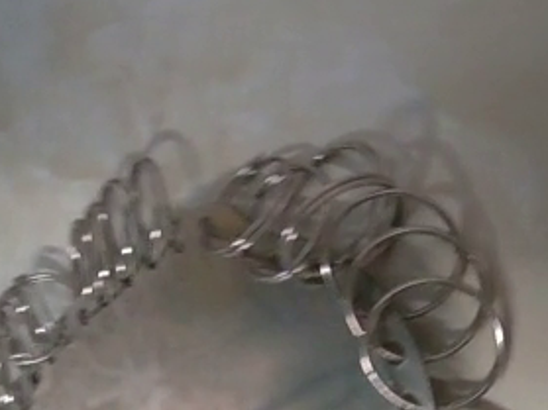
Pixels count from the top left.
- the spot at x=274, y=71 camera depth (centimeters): 14.9
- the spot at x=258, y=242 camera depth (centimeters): 15.3
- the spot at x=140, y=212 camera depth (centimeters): 17.7
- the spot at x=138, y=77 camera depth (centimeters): 17.5
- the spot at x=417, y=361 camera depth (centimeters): 12.9
